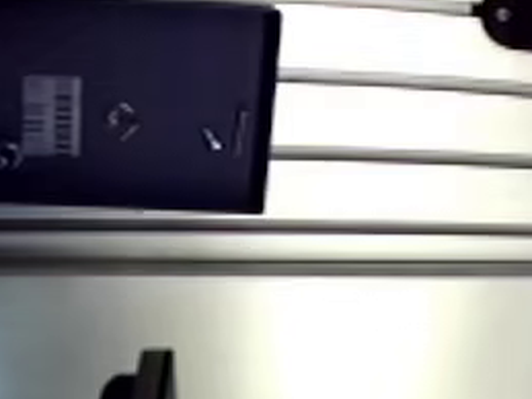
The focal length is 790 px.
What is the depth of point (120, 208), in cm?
48.5
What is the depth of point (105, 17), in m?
0.449
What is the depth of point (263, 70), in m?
0.466
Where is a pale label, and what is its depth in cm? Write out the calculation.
Position in the image: (54, 101)
Endpoints: (51, 75), (51, 157)
Apparent size = 157 - 75 = 82 px
Physical size ~ 5.1 cm
Depth = focal length * physical size / apparent size = 790 * 5.1 / 82 = 49.1 cm
